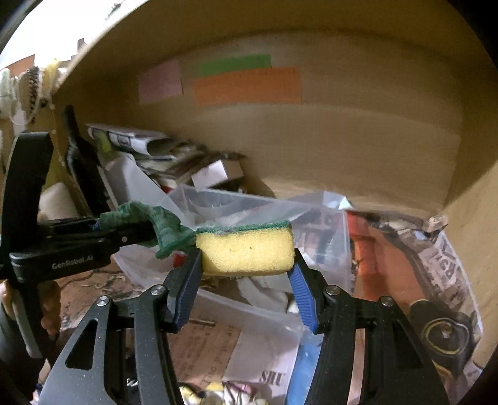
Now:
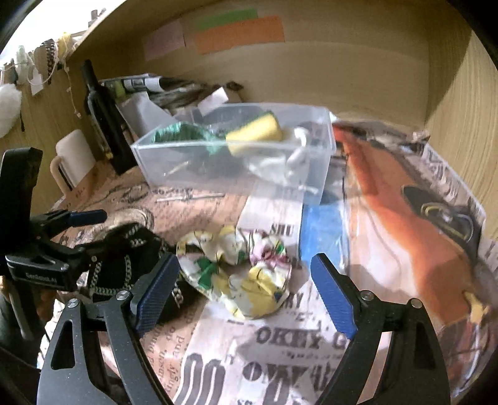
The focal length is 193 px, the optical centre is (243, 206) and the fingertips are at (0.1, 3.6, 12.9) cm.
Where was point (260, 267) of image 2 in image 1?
out of view
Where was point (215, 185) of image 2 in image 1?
[205, 306]
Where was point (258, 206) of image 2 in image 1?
[250, 346]
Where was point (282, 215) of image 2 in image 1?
[275, 361]
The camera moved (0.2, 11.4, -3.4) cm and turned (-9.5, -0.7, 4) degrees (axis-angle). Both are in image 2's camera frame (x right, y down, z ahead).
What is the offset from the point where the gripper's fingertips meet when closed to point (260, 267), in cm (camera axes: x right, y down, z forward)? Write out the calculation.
Match in image 1: out of view, so can't triangulate
Depth ≈ 13.5 cm
Right of the camera ≈ 1.2 cm
Down from the camera ≈ 4.5 cm
Offset = (right, down, depth) - fingertips = (1.2, 4.5, 13.5) - (0.1, 3.6, 12.9) = (1.1, 0.9, 0.6) cm
Would closing now pinch that exact spot? yes
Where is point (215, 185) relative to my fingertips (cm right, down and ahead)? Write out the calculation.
Match in image 1: (205, 306)
Lens distortion: too large to triangulate
Depth ≈ 23.6 cm
Right of the camera = (x - centre x) × depth / focal length = (215 - 243) × 23.6 / 193 = -3.4 cm
Down from the camera = (y - centre y) × depth / focal length = (185 - 206) × 23.6 / 193 = -2.6 cm
Offset = (right, down, depth) - fingertips = (-3.4, -2.6, 23.6) - (0.1, 3.6, 12.9) = (-3.5, -6.2, 10.7) cm
Would closing now pinch that exact spot? no
